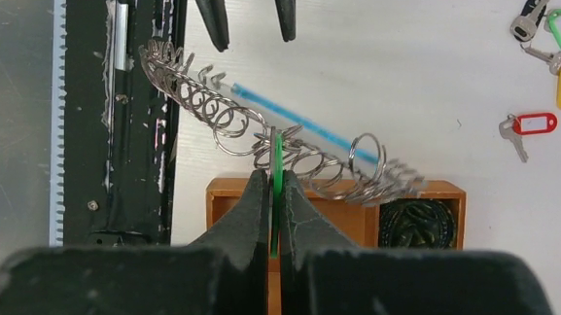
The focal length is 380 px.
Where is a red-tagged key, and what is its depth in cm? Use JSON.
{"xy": [530, 123], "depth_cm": 41.1}
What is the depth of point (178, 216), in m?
0.43
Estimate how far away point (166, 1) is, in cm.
40.0
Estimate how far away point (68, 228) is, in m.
0.43
